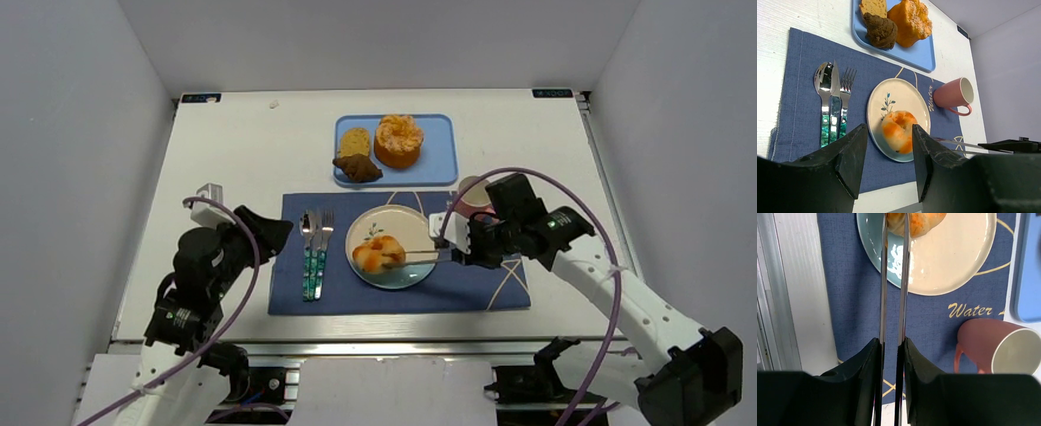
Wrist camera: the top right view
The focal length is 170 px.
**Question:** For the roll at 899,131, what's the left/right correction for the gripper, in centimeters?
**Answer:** 1.2 cm to the right.

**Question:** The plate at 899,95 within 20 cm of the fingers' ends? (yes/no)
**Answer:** No.

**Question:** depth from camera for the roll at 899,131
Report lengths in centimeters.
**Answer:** 34.7 cm.

